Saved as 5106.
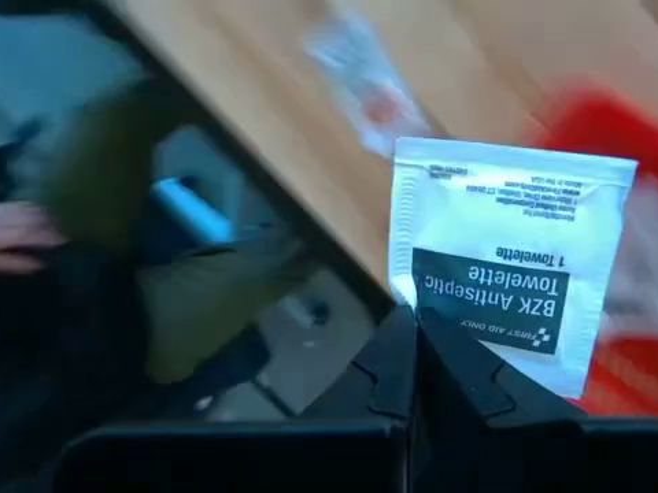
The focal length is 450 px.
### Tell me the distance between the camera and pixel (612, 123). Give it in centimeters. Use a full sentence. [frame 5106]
Pixel (612, 123) is at a depth of 17.1 centimeters.

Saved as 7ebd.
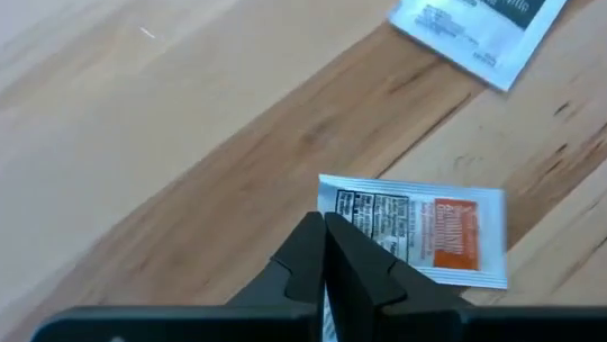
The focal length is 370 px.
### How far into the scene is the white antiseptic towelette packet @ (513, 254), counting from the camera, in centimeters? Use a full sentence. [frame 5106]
The camera's distance to the white antiseptic towelette packet @ (513, 254) comes out to 9.5 centimeters.

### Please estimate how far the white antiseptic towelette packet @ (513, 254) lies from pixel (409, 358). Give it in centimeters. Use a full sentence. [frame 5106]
The white antiseptic towelette packet @ (513, 254) and pixel (409, 358) are 3.7 centimeters apart.

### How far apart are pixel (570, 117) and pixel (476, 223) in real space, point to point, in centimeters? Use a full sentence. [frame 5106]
distance from pixel (570, 117) to pixel (476, 223) is roughly 11.7 centimeters

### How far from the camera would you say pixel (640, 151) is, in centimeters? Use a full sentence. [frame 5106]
The camera's distance to pixel (640, 151) comes out to 17.0 centimeters.

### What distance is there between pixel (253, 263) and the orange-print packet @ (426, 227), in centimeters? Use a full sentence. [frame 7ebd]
The estimated distance from the orange-print packet @ (426, 227) to pixel (253, 263) is 6.1 centimeters.

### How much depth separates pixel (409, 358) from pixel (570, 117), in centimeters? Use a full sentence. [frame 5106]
The front-to-back separation from pixel (409, 358) back to pixel (570, 117) is 10.1 centimeters.

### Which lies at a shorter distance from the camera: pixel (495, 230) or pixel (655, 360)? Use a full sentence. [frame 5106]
Depth-wise, of pixel (495, 230) and pixel (655, 360), the nearer is pixel (495, 230).

